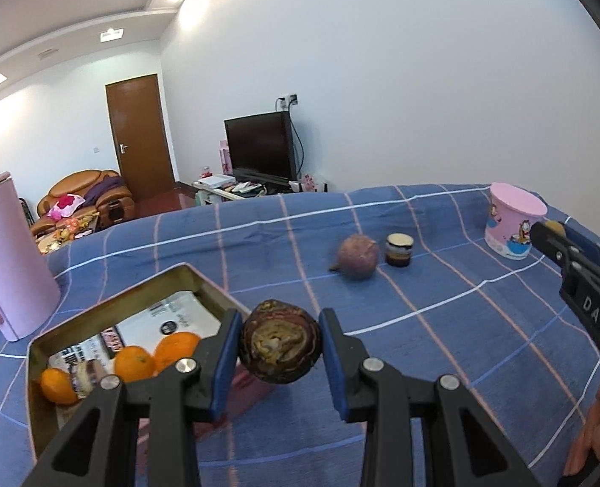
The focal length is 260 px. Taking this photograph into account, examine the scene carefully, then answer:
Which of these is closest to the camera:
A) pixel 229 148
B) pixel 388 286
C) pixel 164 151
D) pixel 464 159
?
pixel 388 286

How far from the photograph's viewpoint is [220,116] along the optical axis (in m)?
2.207

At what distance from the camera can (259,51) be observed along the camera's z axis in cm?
150.1

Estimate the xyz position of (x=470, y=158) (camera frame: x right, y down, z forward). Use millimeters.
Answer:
(713, -355, 869)

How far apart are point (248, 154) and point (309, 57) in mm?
847

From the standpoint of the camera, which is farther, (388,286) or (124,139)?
(124,139)

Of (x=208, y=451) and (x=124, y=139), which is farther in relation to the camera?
(x=124, y=139)

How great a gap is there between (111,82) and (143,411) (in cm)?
452.6

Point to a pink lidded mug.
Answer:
[512, 220]

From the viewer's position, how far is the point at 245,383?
0.145 metres

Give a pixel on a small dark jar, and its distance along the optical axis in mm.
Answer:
(398,249), 293 mm

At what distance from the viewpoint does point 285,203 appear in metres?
0.347

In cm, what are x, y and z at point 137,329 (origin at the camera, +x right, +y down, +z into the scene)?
(-16.3, 8.7, 21.5)

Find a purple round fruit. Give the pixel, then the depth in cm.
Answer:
(358, 256), 26.3 cm

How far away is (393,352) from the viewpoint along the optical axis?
0.191m

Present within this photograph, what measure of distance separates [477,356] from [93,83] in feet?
15.211

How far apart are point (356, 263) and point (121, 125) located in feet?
13.970

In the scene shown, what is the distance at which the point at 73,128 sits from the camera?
241.7 cm

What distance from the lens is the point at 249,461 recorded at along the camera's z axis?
0.382 feet

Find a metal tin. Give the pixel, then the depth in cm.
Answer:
(185,276), 25.4 cm

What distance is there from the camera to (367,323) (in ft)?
0.735
